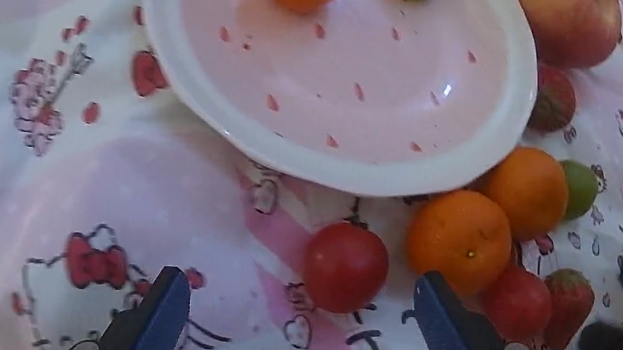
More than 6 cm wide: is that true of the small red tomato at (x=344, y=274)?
no

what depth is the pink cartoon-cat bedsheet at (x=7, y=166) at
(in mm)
Looks like 128 mm.

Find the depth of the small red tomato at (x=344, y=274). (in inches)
Depth: 4.9 in.

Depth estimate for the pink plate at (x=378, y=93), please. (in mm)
Looks like 175 mm.

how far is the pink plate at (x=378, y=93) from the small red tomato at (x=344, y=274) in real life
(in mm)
About 91 mm, straight-line.

